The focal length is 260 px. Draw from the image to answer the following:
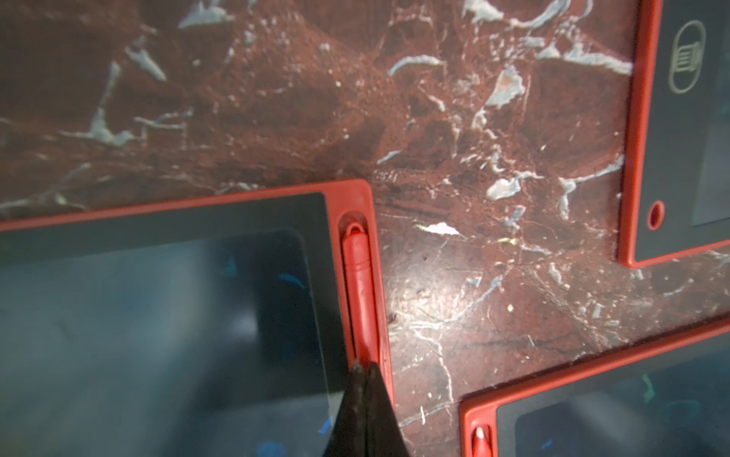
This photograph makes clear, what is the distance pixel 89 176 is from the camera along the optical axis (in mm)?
73

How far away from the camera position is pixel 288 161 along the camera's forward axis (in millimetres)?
81

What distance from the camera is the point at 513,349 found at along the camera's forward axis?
0.367 feet

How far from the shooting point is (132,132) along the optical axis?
73mm

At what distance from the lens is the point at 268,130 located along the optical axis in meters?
0.078

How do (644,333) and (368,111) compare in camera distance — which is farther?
(644,333)

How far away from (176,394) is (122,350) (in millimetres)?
23

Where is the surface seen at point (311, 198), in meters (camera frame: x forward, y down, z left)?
(0.082, -0.009, 0.017)

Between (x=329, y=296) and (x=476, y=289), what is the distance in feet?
0.192

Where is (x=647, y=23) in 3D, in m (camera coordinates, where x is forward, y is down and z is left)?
(0.085, -0.064, -0.095)

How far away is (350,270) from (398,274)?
20 millimetres

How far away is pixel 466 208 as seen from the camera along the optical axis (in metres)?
0.093

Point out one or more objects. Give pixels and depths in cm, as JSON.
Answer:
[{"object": "red stylus", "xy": [357, 293], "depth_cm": 8.9}, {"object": "dark writing tablet", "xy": [157, 317], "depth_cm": 8.3}]

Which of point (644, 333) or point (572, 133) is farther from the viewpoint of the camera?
point (644, 333)

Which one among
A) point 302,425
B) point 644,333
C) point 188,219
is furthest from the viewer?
point 644,333

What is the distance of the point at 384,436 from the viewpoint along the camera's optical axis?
6.2cm

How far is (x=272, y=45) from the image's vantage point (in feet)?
0.240

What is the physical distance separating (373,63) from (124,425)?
14.4 cm
